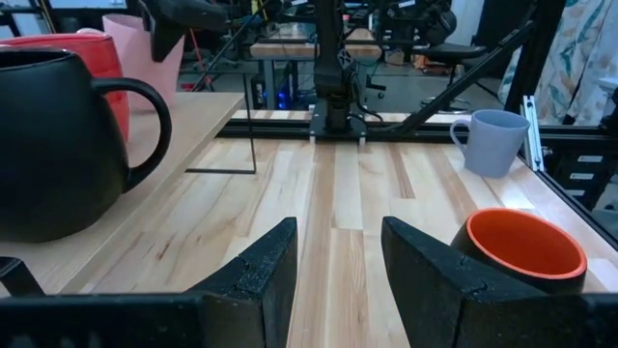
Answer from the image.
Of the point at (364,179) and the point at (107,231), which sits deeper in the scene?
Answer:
the point at (364,179)
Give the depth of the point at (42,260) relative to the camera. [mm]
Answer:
186 millimeters
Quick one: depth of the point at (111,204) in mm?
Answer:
221 millimeters
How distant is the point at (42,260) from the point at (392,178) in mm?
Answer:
472 millimeters
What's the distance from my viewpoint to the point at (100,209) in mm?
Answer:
211 millimeters
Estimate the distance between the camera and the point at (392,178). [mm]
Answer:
545 millimeters
